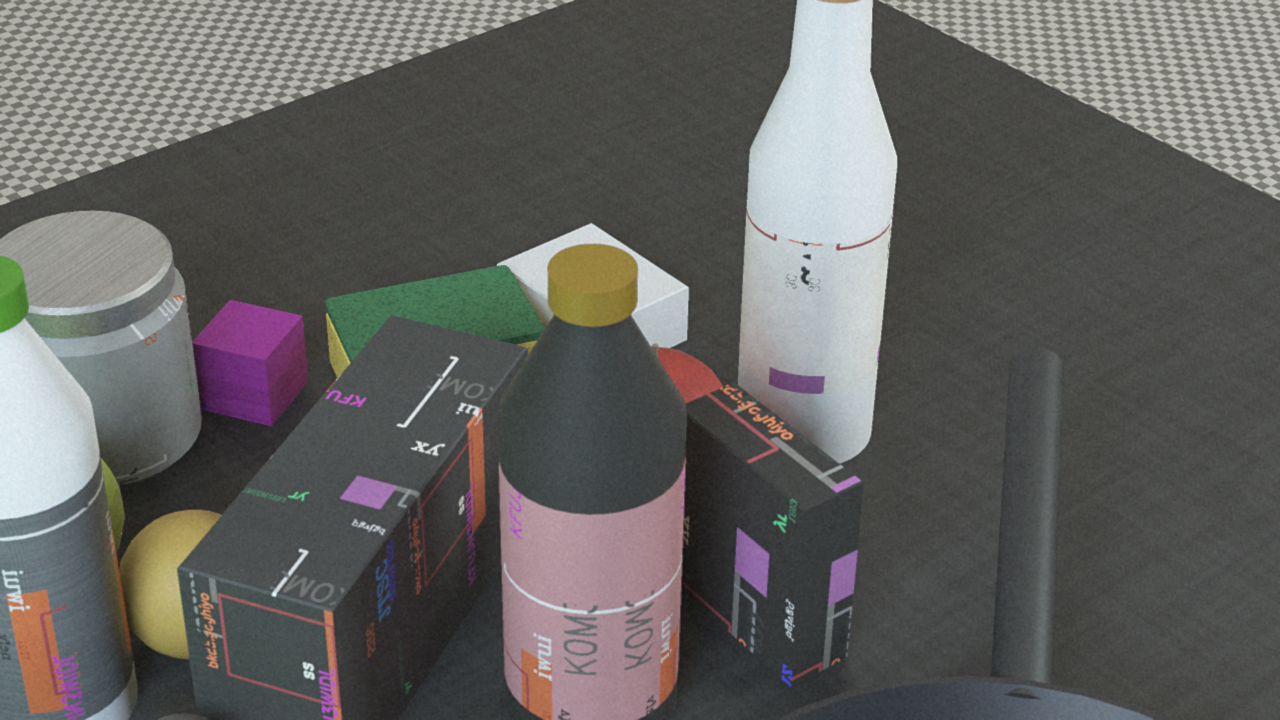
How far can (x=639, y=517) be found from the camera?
0.75 metres

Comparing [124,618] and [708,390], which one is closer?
[124,618]

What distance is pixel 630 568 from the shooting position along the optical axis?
2.497ft

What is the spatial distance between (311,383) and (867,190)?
0.28 meters

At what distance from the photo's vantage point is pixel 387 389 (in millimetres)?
843

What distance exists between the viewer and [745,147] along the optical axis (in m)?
1.17

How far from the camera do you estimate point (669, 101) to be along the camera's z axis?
121.4 cm

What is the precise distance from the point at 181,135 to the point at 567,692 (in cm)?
198.5

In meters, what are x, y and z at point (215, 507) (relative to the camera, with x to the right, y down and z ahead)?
(-0.178, 0.062, 0.924)

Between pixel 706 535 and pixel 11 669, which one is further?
pixel 706 535

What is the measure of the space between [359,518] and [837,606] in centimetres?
18.6

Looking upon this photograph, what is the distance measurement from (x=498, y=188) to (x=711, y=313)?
0.507 feet

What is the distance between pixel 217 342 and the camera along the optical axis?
95.9 cm

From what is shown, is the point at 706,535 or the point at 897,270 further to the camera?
the point at 897,270

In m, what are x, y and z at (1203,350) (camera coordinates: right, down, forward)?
(0.263, -0.004, 1.028)

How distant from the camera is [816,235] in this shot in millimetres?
883

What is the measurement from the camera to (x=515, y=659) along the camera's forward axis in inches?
31.59
